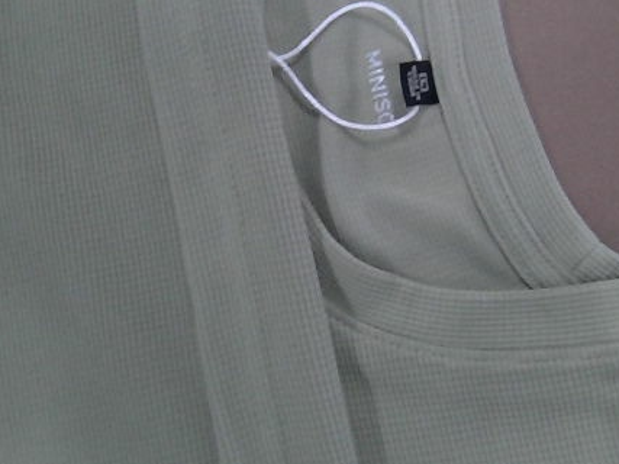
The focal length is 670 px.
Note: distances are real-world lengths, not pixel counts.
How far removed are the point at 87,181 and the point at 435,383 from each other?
131mm

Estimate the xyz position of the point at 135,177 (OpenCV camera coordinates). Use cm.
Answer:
(-5.8, -1.8, 22.5)

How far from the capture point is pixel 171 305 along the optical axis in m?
0.220

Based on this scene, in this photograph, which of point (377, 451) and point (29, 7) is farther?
point (29, 7)

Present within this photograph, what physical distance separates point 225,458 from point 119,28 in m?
0.145

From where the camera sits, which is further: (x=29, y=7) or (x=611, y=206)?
(x=29, y=7)

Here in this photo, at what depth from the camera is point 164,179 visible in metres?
0.224

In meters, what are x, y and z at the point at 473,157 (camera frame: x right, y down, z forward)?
(0.052, -0.024, 0.212)

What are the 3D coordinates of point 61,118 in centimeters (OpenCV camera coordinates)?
(-8.3, -3.8, 22.9)

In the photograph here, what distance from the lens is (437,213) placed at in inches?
8.38

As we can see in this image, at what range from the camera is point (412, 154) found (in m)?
0.215

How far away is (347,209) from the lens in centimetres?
21.6

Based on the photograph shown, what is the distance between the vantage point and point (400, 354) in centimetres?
21.1

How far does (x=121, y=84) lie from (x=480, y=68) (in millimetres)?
119

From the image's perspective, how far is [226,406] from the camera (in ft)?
0.704

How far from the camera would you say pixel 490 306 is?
0.208 metres

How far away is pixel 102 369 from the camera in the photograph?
0.221m

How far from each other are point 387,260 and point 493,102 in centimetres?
6.1

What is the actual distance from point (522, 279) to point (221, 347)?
0.323 ft

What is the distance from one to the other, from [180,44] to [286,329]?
100mm
